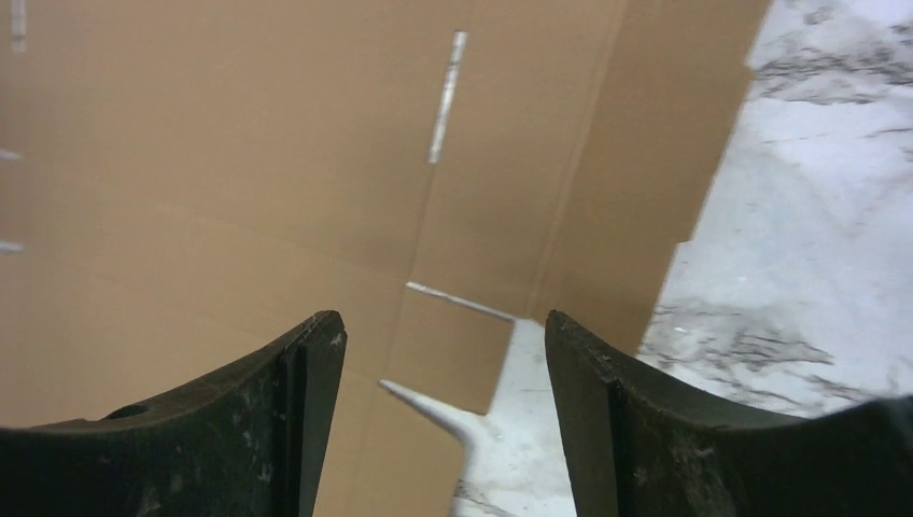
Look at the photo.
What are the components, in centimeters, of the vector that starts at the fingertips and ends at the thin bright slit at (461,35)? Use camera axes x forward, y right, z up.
(5.8, 0.6, 12.0)
